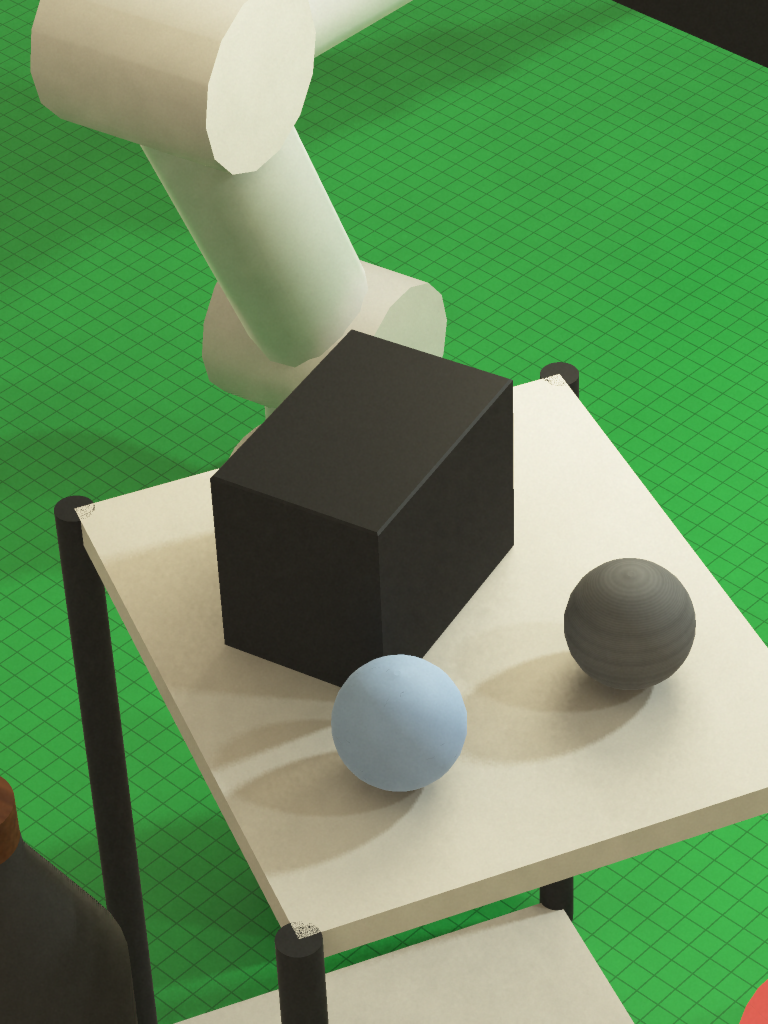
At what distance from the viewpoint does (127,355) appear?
5.360 ft

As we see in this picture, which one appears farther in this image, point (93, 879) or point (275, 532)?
point (93, 879)

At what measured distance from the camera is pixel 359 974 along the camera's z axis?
1275mm

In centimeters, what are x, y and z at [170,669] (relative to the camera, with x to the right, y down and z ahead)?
(-7.1, 5.2, 100.7)

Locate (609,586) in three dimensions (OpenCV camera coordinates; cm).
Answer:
(7.2, 2.4, 96.9)

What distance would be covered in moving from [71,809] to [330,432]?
0.438 metres

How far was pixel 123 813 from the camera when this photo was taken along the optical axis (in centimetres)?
116.3

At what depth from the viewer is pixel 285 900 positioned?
92.5 cm

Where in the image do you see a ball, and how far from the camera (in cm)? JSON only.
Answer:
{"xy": [629, 624], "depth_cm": 96.3}

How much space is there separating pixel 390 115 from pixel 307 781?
904 mm

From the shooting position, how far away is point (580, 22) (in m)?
1.884

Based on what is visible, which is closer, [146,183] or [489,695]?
[489,695]

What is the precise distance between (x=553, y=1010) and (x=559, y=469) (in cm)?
28.3

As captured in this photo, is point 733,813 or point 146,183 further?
point 146,183

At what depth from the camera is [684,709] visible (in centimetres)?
98.4

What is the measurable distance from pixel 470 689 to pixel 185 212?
1.278 feet

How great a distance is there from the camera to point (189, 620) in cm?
102.5

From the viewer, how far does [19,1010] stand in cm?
95.2
